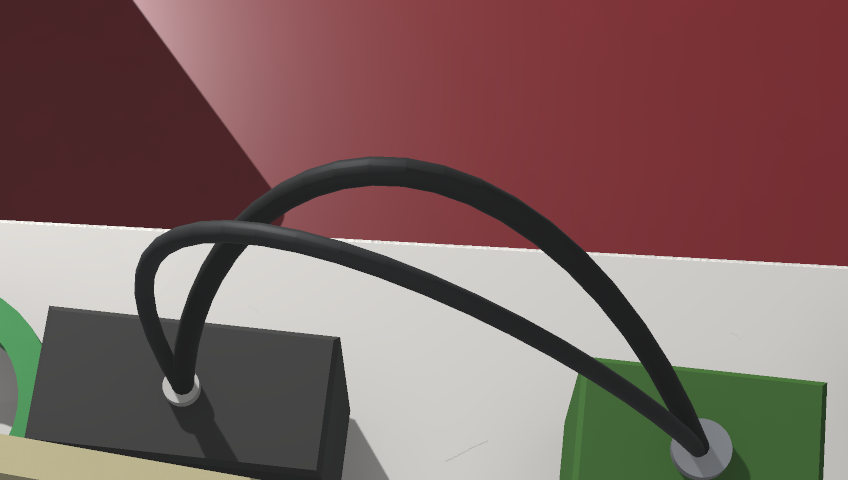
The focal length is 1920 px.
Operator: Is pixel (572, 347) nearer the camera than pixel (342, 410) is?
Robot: yes
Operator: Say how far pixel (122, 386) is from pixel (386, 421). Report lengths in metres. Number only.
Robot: 0.141
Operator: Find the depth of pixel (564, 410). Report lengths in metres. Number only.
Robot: 0.781
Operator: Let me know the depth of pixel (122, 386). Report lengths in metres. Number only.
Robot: 0.674
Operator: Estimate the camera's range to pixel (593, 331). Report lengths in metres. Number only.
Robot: 0.793
